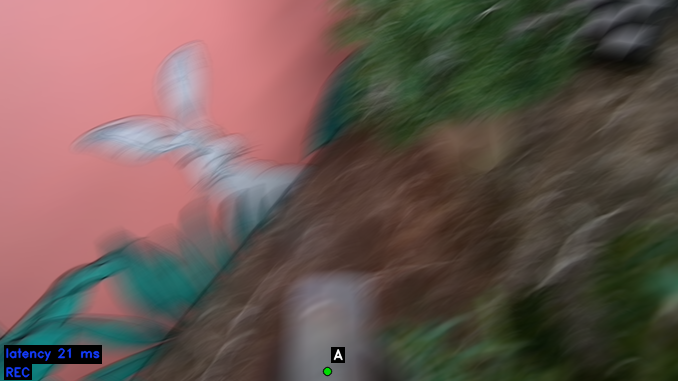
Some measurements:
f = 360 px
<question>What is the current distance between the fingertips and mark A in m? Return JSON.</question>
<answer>{"result_m": 0.02}</answer>
